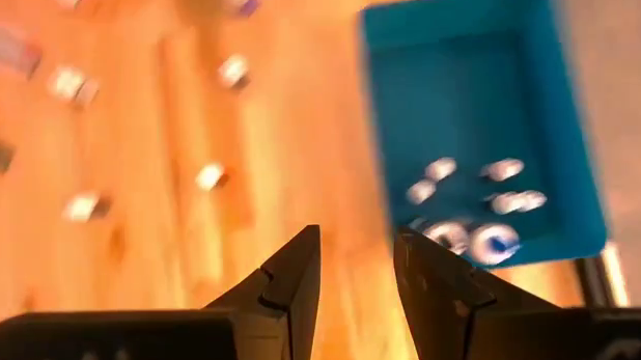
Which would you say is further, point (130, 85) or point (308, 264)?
point (130, 85)

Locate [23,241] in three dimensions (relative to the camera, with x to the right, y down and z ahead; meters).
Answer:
(-0.332, 0.068, 0.377)

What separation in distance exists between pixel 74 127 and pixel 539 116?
1.690 ft

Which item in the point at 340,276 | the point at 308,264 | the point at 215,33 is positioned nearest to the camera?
the point at 308,264

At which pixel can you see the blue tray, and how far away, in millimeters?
[478, 201], 347 millimeters

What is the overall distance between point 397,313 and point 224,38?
35.9cm

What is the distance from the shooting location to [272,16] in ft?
1.272

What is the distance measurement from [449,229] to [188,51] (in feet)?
1.121

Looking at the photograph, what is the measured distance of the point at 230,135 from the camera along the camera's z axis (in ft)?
1.230

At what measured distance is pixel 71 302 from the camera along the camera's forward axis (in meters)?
0.366

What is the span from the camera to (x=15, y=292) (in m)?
0.371

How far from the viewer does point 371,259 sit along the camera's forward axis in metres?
0.351

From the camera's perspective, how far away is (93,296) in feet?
1.199

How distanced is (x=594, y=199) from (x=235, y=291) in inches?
13.33

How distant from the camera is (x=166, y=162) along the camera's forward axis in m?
0.377

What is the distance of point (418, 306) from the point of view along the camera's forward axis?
3.23 inches

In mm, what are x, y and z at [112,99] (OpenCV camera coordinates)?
(-240, -94, 390)

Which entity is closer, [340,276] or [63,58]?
[340,276]
